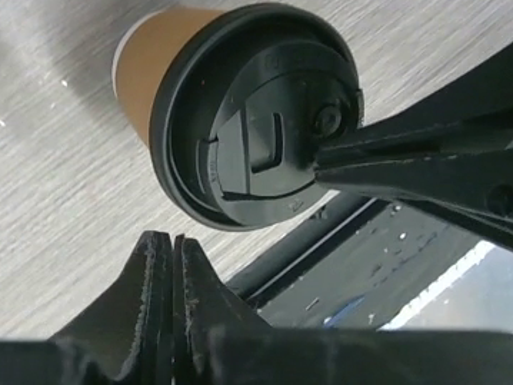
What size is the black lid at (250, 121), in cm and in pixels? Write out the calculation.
Real span ≈ 8.5 cm
Endpoints: (200, 221), (306, 12)
Span in the image = √((306 − 200)² + (221 − 12)²) = 234 px
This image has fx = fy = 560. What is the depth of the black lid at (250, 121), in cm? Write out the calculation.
Distance = focal length × real span ÷ span in the image = 560 × 8.5 ÷ 234 = 20.3 cm
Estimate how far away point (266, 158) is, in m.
0.20
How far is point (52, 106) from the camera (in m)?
0.27
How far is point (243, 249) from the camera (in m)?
0.36
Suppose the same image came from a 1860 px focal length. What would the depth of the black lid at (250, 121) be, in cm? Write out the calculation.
Distance = focal length × real span ÷ span in the image = 1860 × 8.5 ÷ 234 = 67.6 cm
